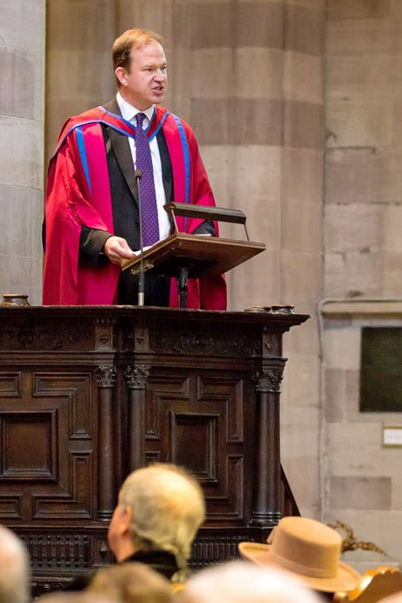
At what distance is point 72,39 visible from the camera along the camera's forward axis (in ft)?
86.7

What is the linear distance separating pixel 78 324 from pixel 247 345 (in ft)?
2.89

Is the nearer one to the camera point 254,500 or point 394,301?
point 254,500

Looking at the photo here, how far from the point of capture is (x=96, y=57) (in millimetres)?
26397

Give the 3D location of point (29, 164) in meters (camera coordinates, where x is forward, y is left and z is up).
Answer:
(17.89, 0.83, 0.66)

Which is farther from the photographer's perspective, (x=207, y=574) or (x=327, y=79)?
(x=327, y=79)

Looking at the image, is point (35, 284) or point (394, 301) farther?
point (394, 301)

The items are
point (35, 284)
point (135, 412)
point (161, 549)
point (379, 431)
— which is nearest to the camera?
point (161, 549)

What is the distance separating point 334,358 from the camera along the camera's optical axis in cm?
2589

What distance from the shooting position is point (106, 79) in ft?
86.6

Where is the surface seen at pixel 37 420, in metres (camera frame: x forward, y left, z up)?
(14.51, 0.64, -0.47)

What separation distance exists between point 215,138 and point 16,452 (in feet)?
37.8

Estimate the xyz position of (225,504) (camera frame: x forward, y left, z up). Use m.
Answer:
(14.84, -0.10, -0.81)

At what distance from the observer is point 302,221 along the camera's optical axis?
85.2 ft

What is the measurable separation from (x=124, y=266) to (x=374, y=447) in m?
10.9

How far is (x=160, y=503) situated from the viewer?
9443mm

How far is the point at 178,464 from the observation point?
576 inches

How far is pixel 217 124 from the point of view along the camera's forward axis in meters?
25.9

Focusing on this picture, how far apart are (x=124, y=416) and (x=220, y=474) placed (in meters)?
0.59

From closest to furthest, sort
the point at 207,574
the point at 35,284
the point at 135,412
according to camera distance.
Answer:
the point at 207,574 < the point at 135,412 < the point at 35,284

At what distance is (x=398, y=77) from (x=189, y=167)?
9.66 metres

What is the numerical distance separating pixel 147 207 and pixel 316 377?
9.56 m

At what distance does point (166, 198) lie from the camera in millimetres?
16462
